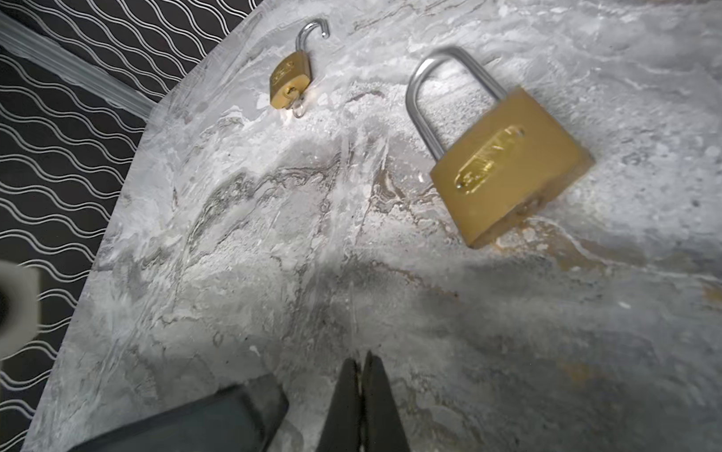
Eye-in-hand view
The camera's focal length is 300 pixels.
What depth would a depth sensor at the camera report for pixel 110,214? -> Around 63.5 cm.
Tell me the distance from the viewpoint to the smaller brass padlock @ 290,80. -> Around 27.3 cm.
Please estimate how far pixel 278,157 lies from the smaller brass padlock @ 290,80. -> Around 6.9 cm.
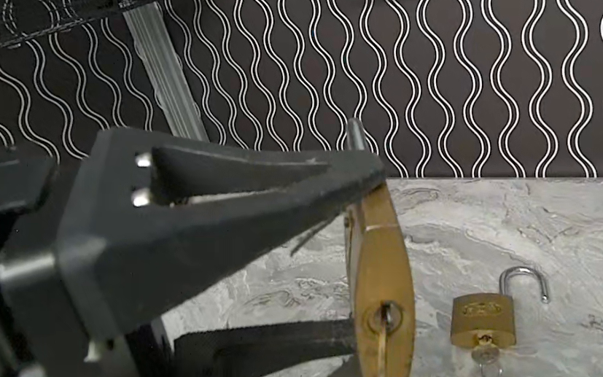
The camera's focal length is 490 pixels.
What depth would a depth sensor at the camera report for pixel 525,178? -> Around 58.2 cm.
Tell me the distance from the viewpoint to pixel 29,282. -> Around 9.8 cm.
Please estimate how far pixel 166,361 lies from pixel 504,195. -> Around 44.7 cm.
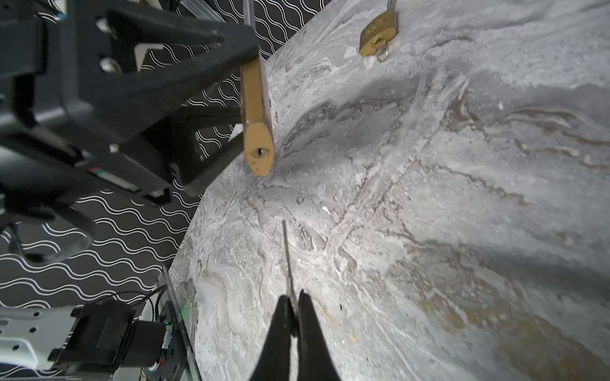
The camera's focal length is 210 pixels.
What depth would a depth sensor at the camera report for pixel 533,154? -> Around 12.7 cm.
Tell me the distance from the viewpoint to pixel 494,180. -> Around 13.5 cm.
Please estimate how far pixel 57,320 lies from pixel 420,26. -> Around 58.1 cm.
